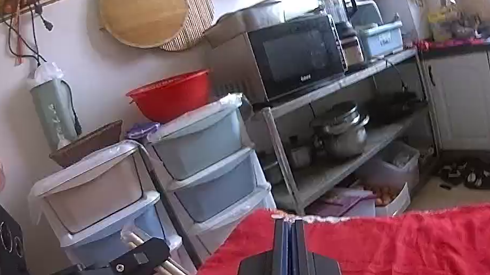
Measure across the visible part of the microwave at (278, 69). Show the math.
Actual size ≈ 26.7 cm
Edge pixels: (267, 26), (286, 97)
Size in the image = √((286 - 267)² + (97 - 26)²) = 73 px
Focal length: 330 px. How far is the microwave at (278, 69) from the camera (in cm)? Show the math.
Depth = focal length × actual size / size in the image = 330 × 26.7 / 73 = 120.7 cm
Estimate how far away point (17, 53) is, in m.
0.845
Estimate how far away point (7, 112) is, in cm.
83.4
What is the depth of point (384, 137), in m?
1.575
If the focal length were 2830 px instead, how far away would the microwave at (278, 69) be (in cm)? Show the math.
Depth = focal length × actual size / size in the image = 2830 × 26.7 / 73 = 1035.1 cm
